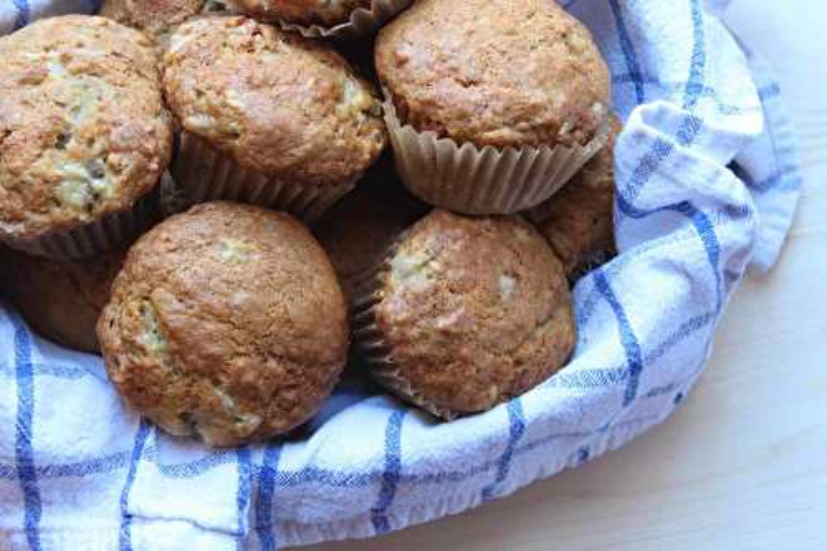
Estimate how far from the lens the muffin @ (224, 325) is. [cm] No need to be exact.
43cm
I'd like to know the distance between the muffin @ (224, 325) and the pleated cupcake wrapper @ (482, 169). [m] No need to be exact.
0.09m
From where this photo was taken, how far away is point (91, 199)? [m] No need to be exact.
0.43m
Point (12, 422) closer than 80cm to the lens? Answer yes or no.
yes
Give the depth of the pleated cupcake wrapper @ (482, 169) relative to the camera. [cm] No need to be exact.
45cm
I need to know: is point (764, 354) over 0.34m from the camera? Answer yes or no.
yes
